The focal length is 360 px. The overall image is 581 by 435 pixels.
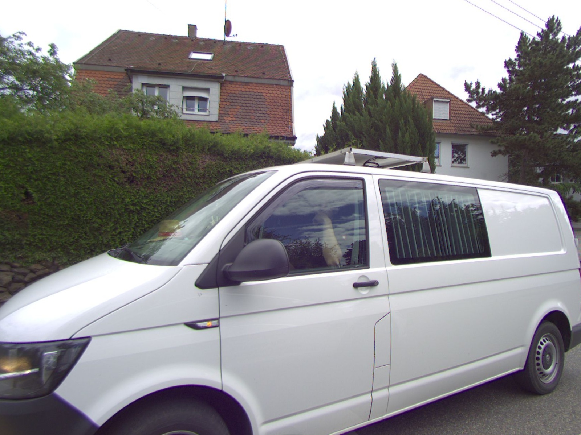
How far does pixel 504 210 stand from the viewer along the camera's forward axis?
320cm

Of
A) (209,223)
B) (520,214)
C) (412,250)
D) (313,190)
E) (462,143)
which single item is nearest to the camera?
(209,223)

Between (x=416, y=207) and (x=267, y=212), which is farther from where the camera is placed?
(x=416, y=207)

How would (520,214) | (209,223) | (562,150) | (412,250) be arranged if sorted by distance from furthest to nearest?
(562,150) → (520,214) → (412,250) → (209,223)

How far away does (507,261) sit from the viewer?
9.93 ft

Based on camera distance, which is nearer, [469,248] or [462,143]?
[469,248]

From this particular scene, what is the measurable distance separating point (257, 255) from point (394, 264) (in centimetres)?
164

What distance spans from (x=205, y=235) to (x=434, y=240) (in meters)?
1.79

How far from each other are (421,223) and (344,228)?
25.9 inches

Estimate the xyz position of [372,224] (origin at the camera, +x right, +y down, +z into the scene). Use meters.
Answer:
(0.54, 0.05, 2.36)

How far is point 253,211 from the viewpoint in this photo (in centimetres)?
200

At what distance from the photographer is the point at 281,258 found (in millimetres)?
2715

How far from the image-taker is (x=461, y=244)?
2859mm

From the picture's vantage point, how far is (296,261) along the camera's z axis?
8.48 feet

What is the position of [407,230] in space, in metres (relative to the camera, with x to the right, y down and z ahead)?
(0.85, 0.09, 2.60)

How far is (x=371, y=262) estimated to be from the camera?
2.28 metres

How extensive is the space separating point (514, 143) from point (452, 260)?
68.0 feet

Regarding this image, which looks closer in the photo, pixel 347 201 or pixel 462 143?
pixel 347 201

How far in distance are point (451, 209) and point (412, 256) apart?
2.05ft

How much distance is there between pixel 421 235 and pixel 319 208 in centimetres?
83

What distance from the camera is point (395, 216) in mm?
2549

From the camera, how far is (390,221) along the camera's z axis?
2.51m

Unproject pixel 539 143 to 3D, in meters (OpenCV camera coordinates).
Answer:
(13.26, -3.78, 18.92)
